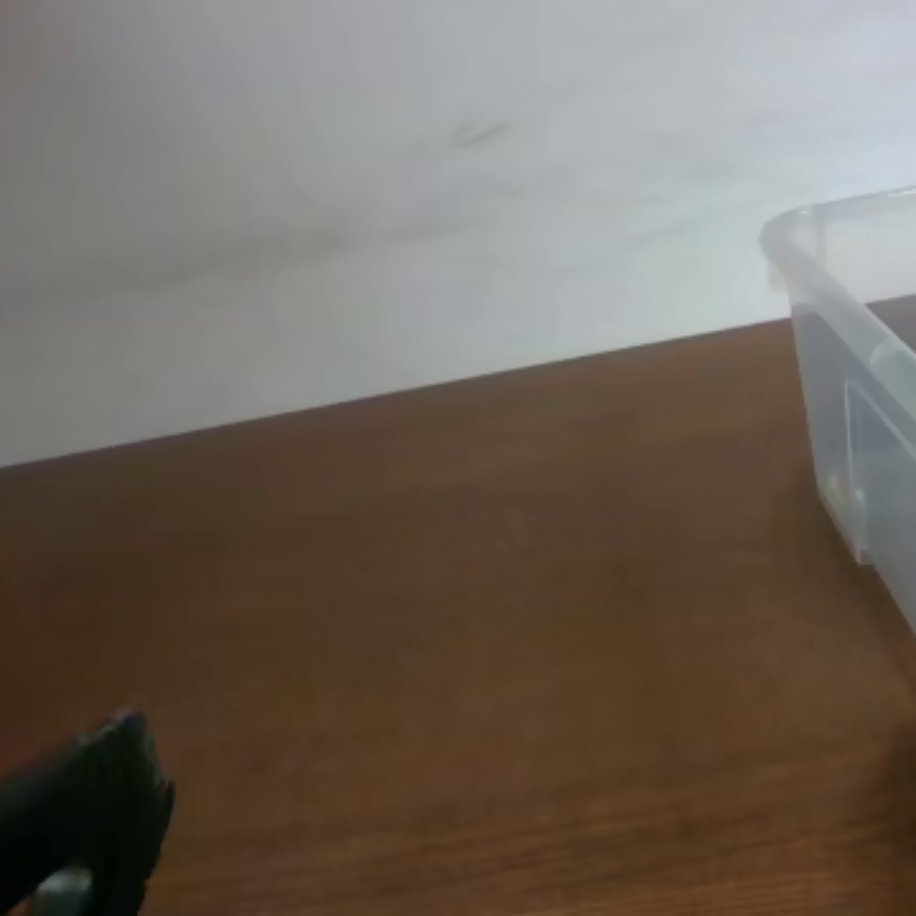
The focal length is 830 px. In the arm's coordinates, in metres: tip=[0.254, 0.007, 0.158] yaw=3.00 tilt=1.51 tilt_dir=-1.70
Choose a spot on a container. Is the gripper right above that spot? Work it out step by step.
Container: at (909, 268)
Going straight down, the gripper lands: below the picture
Offset right in the picture ≈ 0.151 m
Offset up in the picture ≈ 0.311 m
Picture right, in the arm's axes = (cos(yaw), sin(yaw)) = (cos(3.00), sin(3.00)) = (-0.990, 0.141)
Picture up, in the arm's axes = (-sin(yaw), cos(yaw)) = (-0.141, -0.990)
Move = offset right × picture right + offset up × picture up = 0.151 × (-0.990, 0.141) + 0.311 × (-0.141, -0.990) = (-0.193, -0.287) m
Target = tip + move = (0.254, 0.007) + (-0.193, -0.287) = (0.061, -0.280) m
Distance to move = √((-0.193)² + (-0.287)²) = 0.346 m
Lined up (within 0.02 m)? 0.346 ≥ 0.02, so no
